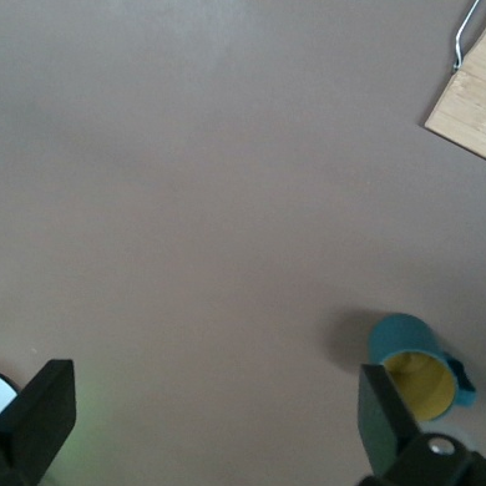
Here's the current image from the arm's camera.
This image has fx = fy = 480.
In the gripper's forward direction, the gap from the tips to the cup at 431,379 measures 327 millimetres.
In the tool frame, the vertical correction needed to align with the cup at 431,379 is 147 millimetres down.
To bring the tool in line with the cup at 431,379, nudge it right.
